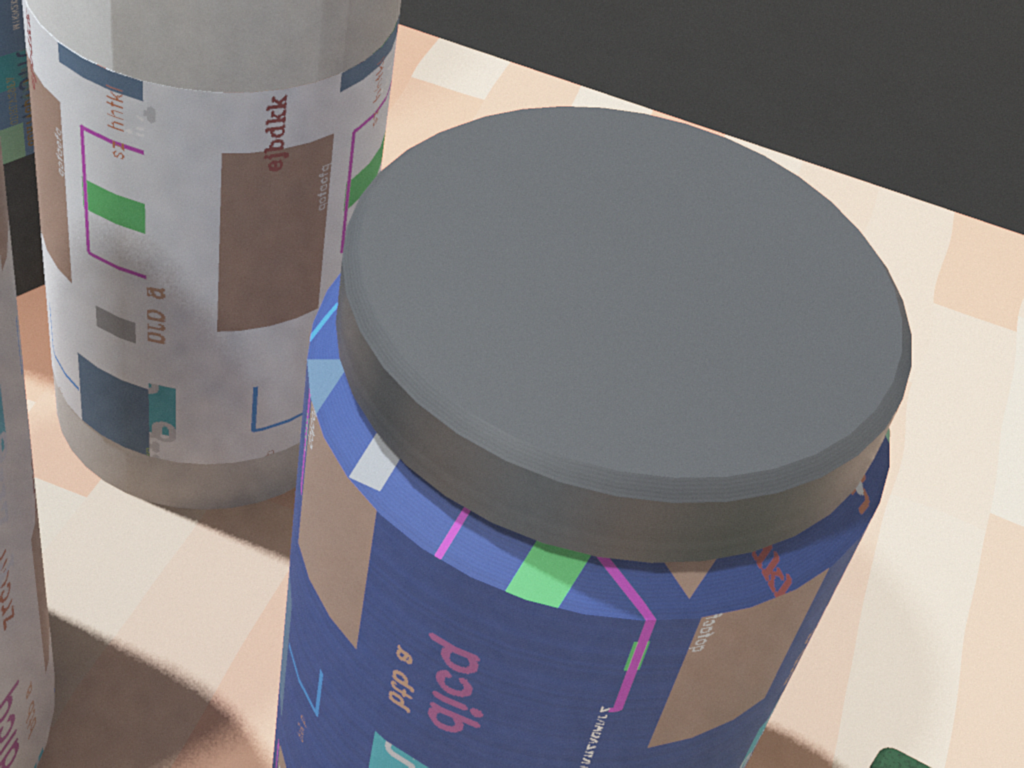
Operator: Quick one: depth of the jar located at <579, 449>? Roughly is fine.
Robot: 0.17 m
Operator: Could you check which is nearer to the camera, the spot at pixel <897, 175> or the spot at pixel <817, 312>?
Robot: The spot at pixel <817, 312>
Operator: What's the range from the camera to the spot at pixel <717, 668>? Roughly is fine.
Robot: 0.19 m
Operator: Length of the straight line joining the spot at pixel <543, 246> and the jar located at <579, 449>? Roughly is fine.
Robot: 0.04 m
